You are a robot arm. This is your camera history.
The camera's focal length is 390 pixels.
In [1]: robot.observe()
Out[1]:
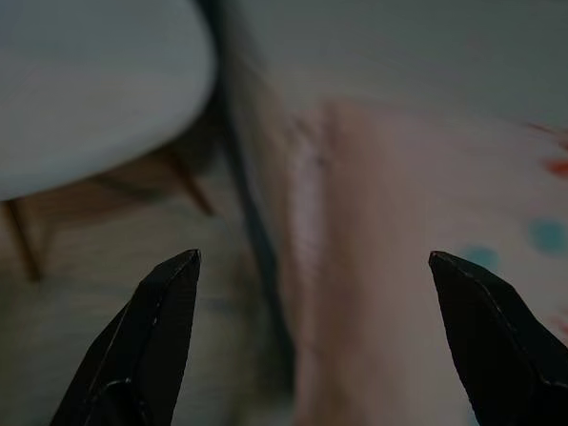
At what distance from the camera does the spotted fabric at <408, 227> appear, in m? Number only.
0.243
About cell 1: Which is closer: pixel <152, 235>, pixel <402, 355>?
pixel <402, 355>
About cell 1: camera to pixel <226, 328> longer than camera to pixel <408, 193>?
yes
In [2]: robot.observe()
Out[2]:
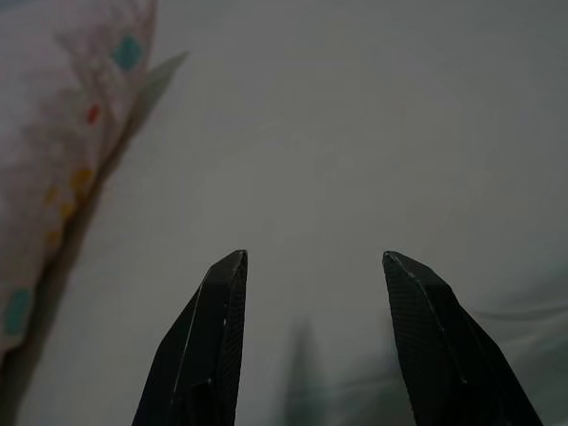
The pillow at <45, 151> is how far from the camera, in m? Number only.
0.296
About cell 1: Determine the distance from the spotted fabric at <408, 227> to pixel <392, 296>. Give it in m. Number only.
0.046
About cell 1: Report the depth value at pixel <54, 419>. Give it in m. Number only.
0.064
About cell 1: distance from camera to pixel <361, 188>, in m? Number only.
0.283
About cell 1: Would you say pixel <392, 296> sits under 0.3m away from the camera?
yes
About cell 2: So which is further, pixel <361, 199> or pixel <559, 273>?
pixel <361, 199>
